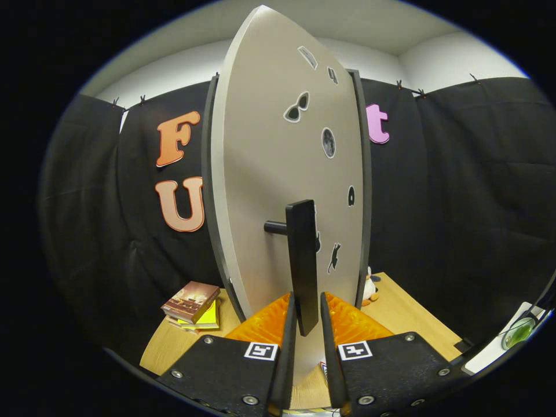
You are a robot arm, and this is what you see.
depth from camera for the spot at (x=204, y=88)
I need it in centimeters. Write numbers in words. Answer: eighty centimetres
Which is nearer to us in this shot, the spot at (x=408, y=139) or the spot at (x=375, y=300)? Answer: the spot at (x=375, y=300)
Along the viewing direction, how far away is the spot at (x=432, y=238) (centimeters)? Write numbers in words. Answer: eighty-nine centimetres
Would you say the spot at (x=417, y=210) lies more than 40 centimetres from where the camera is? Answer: yes
